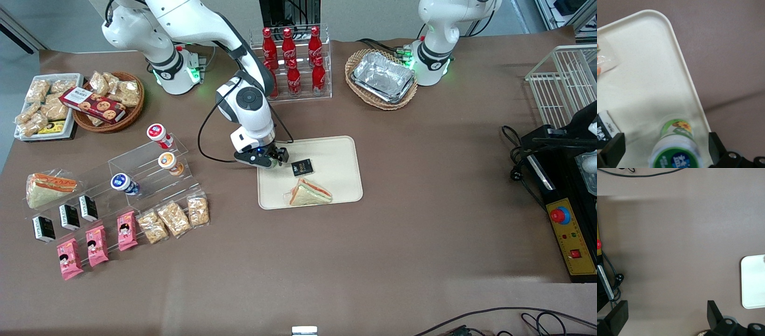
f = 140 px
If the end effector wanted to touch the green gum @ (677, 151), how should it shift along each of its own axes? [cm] right 1.0, then down 0.9, then back 2.0
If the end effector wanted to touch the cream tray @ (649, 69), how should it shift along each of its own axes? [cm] left 3.2, then up 6.8, then forward 6.9
